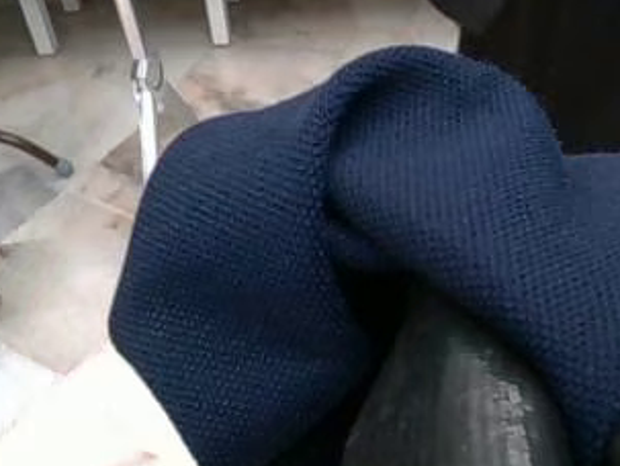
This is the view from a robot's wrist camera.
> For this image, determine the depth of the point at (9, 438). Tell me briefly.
The camera is separated from the point at (9, 438) by 42 inches.
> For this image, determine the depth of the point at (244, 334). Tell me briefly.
The camera is separated from the point at (244, 334) by 3 inches.
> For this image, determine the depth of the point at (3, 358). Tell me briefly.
The camera is separated from the point at (3, 358) by 46 inches.
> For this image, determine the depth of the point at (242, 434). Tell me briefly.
The camera is separated from the point at (242, 434) by 3 inches.
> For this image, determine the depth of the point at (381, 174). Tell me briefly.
The camera is separated from the point at (381, 174) by 3 inches.
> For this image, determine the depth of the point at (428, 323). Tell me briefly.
The camera is separated from the point at (428, 323) by 3 inches.
